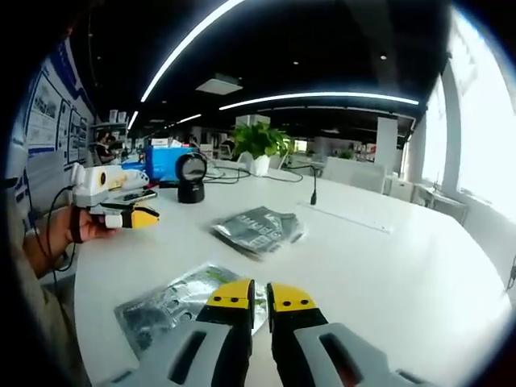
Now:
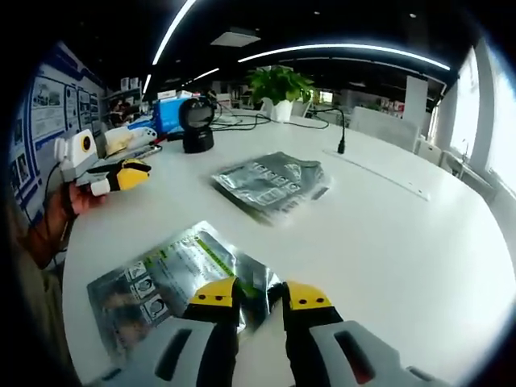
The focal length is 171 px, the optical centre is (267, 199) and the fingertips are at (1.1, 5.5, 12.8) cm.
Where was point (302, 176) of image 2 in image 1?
[282, 225]
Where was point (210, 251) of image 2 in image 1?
[221, 280]
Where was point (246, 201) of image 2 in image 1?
[241, 245]
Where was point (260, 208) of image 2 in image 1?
[253, 250]
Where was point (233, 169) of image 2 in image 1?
[226, 221]
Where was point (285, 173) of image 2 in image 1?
[268, 224]
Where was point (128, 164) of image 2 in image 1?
[139, 207]
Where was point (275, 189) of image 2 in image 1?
[262, 236]
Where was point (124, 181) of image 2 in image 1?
[136, 221]
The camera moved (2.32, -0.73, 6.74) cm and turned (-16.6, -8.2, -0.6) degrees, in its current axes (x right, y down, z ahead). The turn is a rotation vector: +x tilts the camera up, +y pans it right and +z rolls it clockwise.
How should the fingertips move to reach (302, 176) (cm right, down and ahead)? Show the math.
Same point in image 1: (282, 225)
Lens distortion: small
Corrected for the turn = (282, 225) rotated by (16.6, 8.2, 0.6) degrees = (307, 175)
Parallax in x = 307 - 302 = 5 px, too small to triangulate
Depth ≈ 24.6 cm
Right of the camera ≈ 5.2 cm
Down from the camera ≈ -3.4 cm
Offset = (right, down, depth) - fingertips = (5.2, -3.4, 24.6) - (1.1, 5.5, 12.8) = (4.1, -8.9, 11.8) cm
Would closing now pinch that exact spot? no
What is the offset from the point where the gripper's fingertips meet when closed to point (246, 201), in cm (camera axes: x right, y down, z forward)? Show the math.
Same point in image 1: (241, 245)
Lens distortion: small
Corrected for the turn = (241, 245) rotated by (16.6, 8.2, 0.6) degrees = (266, 194)
Parallax in x = 266 - 246 = 20 px
Pixels from centre = 266 - 267 = -1 px
Depth = (focal length · move right - pixels from centre · move ahead) / parallax = (171 · 2.32 - (-1) · 6.74) / 20 = (396.72 - (-6.74)) / 20 = 403.46 / 20 = 20.2 cm
Right of the camera = (x - centre x) · depth / focal length = (246 - 267) · 20.2 / 171 = -2.5 cm
Down from the camera = (y - centre y) · depth / focal length = (201 - 199) · 20.2 / 171 = 0.2 cm
Offset = (right, down, depth) - fingertips = (-2.5, 0.2, 20.2) - (1.1, 5.5, 12.8) = (-3.6, -5.3, 7.4) cm
Would closing now pinch that exact spot? no
